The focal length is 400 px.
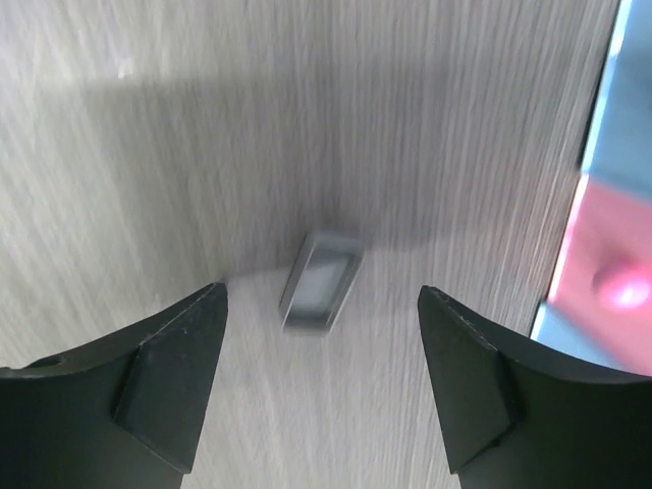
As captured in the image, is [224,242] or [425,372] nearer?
[224,242]

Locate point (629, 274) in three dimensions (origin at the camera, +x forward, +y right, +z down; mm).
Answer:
(153, 117, 12)

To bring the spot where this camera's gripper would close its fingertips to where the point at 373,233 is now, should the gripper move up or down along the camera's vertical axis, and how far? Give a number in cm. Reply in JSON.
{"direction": "up", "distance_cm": 2.2}

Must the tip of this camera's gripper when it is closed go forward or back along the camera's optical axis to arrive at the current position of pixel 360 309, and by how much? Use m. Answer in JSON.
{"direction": "forward", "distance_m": 0.029}

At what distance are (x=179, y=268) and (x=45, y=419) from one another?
9.1 centimetres

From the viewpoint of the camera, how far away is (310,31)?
0.376 ft

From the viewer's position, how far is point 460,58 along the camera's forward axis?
130 millimetres

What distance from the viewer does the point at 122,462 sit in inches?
2.99

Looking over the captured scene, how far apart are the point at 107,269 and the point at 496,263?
0.162 meters

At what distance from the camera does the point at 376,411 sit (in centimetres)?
22.2

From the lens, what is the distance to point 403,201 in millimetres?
154

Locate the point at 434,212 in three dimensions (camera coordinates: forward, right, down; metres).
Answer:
(0.161, 0.043, -0.013)

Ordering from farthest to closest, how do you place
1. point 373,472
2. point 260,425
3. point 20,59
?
point 373,472, point 260,425, point 20,59

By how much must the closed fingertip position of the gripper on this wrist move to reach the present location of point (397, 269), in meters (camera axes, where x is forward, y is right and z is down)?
(0.022, 0.033, -0.007)

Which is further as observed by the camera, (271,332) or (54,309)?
(271,332)

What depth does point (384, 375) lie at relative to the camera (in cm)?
20.8

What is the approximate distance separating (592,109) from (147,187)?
16.7cm

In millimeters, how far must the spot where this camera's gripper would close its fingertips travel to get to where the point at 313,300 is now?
19

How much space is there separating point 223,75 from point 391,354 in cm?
14.8

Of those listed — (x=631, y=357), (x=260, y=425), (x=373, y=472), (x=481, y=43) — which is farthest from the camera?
(x=373, y=472)

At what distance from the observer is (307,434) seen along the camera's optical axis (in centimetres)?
21.7

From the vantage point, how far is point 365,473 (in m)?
0.256

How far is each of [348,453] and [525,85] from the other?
215mm

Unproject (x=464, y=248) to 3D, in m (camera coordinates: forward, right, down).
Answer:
(0.175, 0.060, 0.002)

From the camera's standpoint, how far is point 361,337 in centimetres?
18.8

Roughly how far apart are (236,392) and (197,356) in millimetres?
79

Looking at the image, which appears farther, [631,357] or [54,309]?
[631,357]
